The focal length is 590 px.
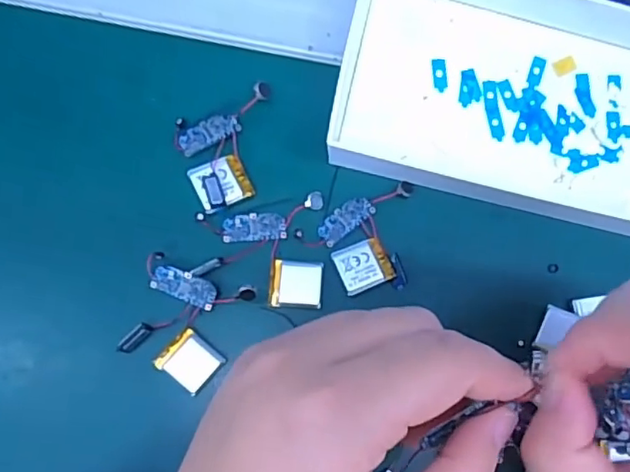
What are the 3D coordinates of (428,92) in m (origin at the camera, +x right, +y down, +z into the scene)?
(0.057, -0.069, 0.289)

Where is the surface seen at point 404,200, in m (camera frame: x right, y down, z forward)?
(0.045, -0.016, 0.278)

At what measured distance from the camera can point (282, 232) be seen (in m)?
0.279

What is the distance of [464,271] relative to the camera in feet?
0.889

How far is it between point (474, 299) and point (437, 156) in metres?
0.070

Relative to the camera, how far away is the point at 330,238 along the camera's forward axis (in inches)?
10.88

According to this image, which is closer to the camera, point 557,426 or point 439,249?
point 557,426

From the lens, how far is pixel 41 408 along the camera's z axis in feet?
0.872

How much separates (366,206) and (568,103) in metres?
0.114

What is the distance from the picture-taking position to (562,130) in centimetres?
28.2

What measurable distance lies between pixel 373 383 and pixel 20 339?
193 millimetres

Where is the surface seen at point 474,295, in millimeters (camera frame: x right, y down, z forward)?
(77, 28, 268)

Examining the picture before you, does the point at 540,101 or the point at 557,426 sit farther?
the point at 540,101

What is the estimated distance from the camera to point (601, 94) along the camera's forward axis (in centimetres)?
28.4

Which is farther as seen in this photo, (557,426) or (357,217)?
(357,217)

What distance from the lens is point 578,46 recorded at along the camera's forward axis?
0.289 metres

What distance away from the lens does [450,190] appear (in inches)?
11.01

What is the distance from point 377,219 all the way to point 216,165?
7.6 cm

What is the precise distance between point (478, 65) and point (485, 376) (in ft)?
0.612

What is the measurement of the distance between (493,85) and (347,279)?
12.0 centimetres

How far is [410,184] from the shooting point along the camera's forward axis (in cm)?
28.0
